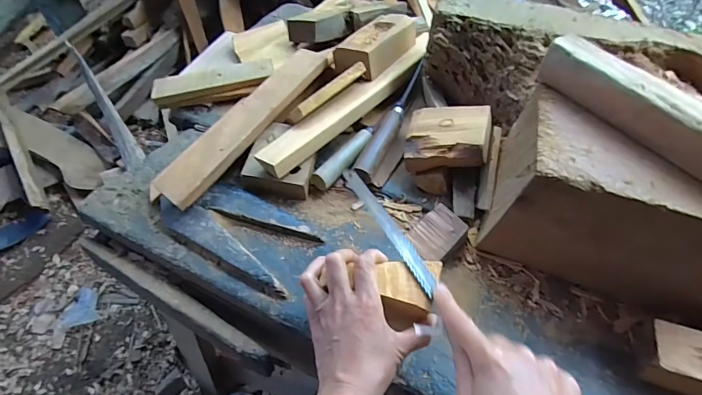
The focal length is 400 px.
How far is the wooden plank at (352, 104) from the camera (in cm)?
59.5
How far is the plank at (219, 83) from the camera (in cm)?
66.4
